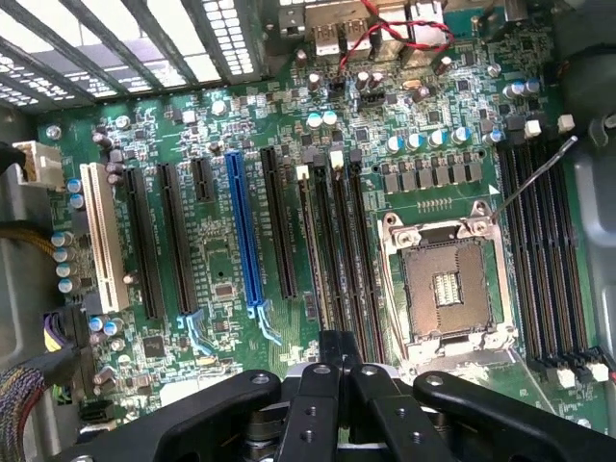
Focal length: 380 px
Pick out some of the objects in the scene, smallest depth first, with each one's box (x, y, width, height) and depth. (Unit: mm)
bundled cable connector: [43, 313, 25, 39], 191 mm
bundled cable connector: [0, 220, 54, 36], 211 mm
white PCI slot: [80, 163, 49, 150], 214 mm
black RAM slot: [157, 163, 40, 152], 219 mm
black RAM slot: [191, 158, 24, 44], 220 mm
black RAM slot: [348, 163, 37, 200], 221 mm
black RAM slot: [123, 167, 42, 153], 222 mm
blue PCI slot: [224, 150, 41, 169], 223 mm
black RAM slot: [260, 146, 37, 153], 223 mm
black RAM slot: [331, 170, 41, 189], 227 mm
black RAM slot: [314, 167, 34, 163], 228 mm
black RAM slot: [298, 177, 35, 153], 229 mm
black RAM slot: [516, 145, 42, 212], 230 mm
black RAM slot: [500, 146, 45, 214], 230 mm
green computer motherboard: [38, 11, 570, 421], 231 mm
black RAM slot: [535, 141, 53, 211], 231 mm
black RAM slot: [528, 142, 45, 209], 232 mm

